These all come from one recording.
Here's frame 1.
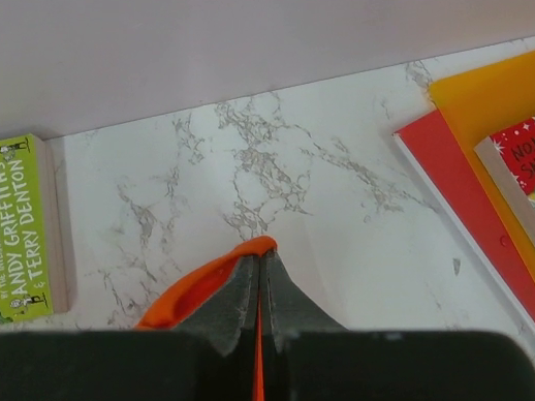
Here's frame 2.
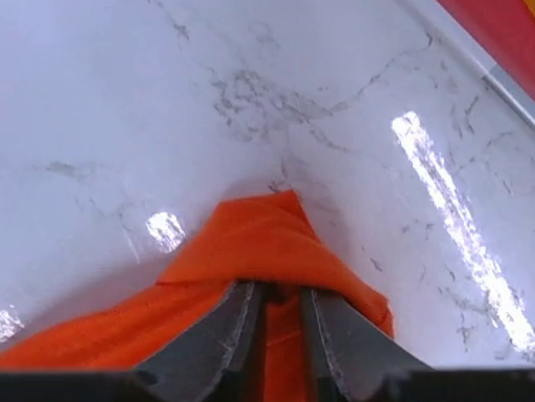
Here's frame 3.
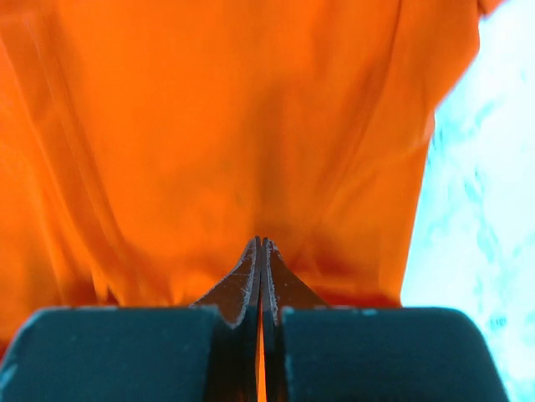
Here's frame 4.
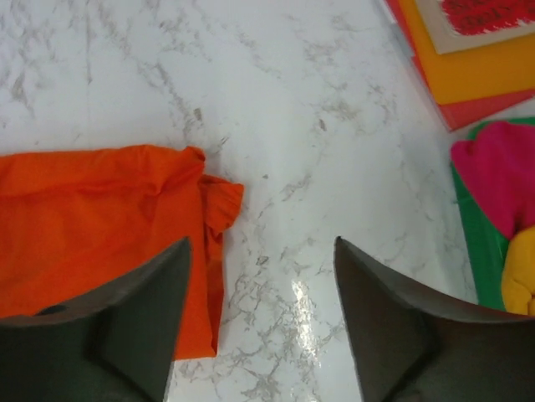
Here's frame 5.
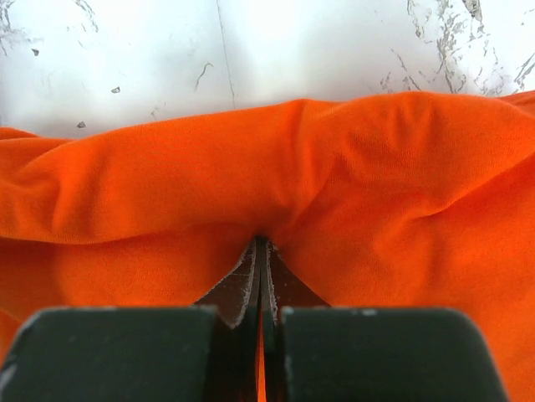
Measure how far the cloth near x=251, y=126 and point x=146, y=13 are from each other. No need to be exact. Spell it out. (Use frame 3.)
Seven centimetres.

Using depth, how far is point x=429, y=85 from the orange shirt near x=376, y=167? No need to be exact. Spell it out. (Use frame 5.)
Six centimetres.

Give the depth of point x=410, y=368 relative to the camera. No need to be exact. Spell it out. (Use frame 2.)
Eight centimetres.

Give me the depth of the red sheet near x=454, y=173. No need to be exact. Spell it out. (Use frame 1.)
Thirty-one centimetres.

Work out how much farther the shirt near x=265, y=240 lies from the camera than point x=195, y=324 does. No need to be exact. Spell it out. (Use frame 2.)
Four centimetres.

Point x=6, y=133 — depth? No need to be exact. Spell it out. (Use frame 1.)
Thirty centimetres.

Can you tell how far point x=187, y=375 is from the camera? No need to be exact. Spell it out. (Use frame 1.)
Three centimetres.

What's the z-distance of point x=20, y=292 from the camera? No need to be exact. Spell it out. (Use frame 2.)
Sixteen centimetres.

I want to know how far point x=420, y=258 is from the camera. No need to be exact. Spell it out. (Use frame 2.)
Fifteen centimetres.

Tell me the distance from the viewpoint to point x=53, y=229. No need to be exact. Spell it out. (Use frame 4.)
Twenty-eight centimetres.

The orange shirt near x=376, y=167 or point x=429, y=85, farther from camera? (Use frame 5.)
Point x=429, y=85.

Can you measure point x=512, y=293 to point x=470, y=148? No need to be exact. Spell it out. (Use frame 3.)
Nine centimetres.

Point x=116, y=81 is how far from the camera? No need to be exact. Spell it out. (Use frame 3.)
Sixteen centimetres.

